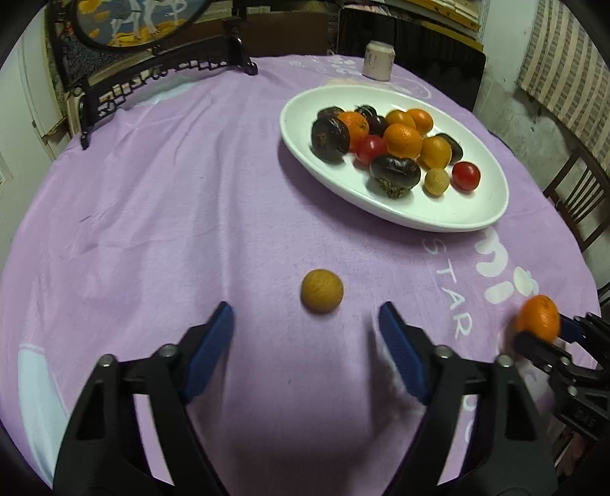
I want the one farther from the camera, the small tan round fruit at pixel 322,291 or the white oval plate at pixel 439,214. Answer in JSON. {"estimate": "white oval plate"}
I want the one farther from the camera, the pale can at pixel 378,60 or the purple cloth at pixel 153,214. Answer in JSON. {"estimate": "pale can"}
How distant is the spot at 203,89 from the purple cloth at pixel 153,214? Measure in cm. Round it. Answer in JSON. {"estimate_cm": 33}
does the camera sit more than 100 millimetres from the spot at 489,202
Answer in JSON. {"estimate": true}
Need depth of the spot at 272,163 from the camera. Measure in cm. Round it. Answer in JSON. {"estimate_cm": 21}
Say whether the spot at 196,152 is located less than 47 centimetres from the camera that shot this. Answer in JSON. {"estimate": true}
